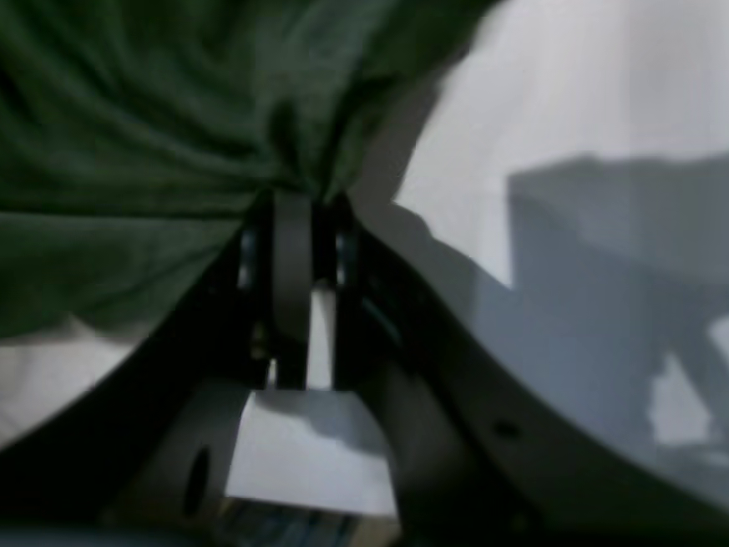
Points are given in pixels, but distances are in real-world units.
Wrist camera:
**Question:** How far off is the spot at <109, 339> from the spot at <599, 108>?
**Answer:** 17.3 cm

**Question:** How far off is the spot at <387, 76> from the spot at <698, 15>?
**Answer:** 5.4 cm

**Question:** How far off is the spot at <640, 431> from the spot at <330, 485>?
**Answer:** 10.2 cm

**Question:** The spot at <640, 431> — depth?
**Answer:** 12.2 cm

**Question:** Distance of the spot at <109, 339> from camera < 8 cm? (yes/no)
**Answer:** no

